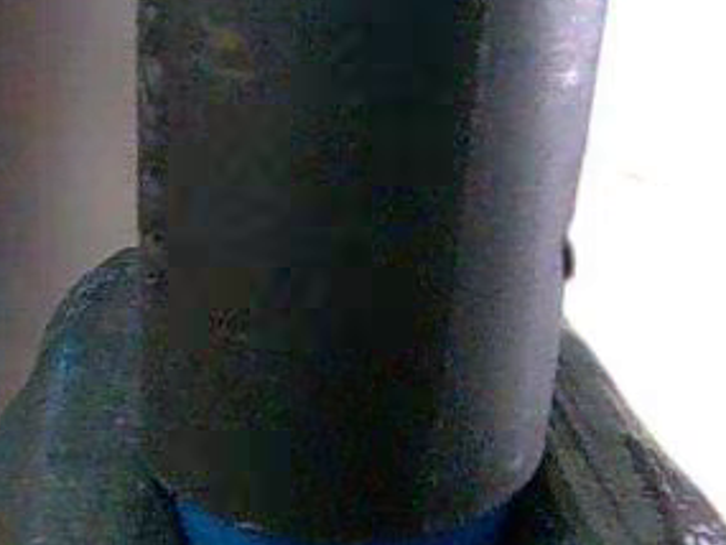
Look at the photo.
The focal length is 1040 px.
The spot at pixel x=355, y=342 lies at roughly 5.4 cm from the camera.
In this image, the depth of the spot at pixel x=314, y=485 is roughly 5.7 cm.
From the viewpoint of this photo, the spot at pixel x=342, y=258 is 5.3 cm away.
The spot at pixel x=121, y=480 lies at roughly 6.0 cm from the camera.
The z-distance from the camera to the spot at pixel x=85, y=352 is 6.8 cm.
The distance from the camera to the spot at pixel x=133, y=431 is 6.3 cm.
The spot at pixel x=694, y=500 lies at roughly 6.8 cm from the camera.
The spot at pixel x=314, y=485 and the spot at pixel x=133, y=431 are 1.3 cm apart.
